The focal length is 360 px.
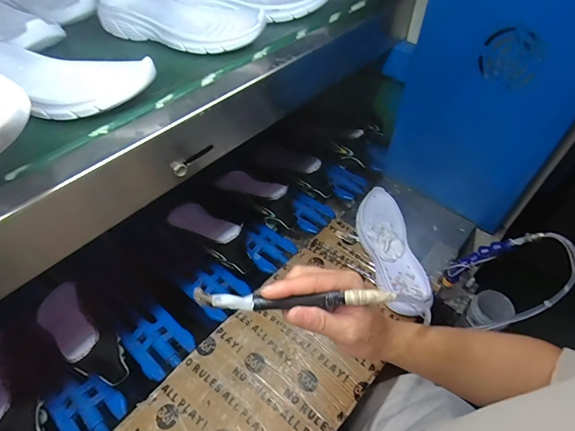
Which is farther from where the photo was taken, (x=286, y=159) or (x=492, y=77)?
(x=286, y=159)

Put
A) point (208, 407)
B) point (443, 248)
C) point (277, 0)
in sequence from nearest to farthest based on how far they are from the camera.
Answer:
point (208, 407) < point (277, 0) < point (443, 248)

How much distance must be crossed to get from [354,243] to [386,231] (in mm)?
70

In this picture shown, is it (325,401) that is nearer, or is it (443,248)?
(325,401)

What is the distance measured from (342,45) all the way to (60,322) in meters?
0.735

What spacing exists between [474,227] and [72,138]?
79.5 centimetres

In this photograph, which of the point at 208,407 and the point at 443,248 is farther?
the point at 443,248

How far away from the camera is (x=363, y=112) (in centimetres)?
86.8

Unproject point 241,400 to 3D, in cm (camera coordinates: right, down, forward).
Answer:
(-7.0, 28.2, 54.1)

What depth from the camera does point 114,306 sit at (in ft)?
2.207

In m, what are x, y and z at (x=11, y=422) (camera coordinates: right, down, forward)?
(-0.375, 0.281, 0.482)

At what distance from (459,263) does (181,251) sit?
1.800 ft

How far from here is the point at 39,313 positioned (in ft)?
2.037

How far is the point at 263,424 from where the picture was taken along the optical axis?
52.2 centimetres

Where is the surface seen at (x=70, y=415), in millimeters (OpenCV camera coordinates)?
(-344, 318, 564)

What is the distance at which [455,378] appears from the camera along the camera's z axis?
0.381 m

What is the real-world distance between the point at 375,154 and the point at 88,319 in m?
0.816

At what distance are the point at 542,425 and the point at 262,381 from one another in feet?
1.293

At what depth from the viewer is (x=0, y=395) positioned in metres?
0.501

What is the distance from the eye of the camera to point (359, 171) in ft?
3.156

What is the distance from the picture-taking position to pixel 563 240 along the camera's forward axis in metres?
0.533

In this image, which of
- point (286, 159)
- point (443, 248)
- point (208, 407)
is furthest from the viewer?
point (286, 159)

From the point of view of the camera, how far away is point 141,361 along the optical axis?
615 millimetres
